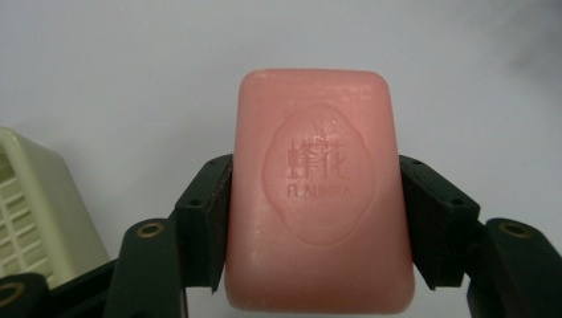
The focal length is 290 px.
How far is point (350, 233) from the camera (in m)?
0.078
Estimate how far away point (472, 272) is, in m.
0.068
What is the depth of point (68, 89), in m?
0.191
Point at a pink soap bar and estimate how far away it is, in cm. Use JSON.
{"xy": [318, 257], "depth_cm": 7.6}
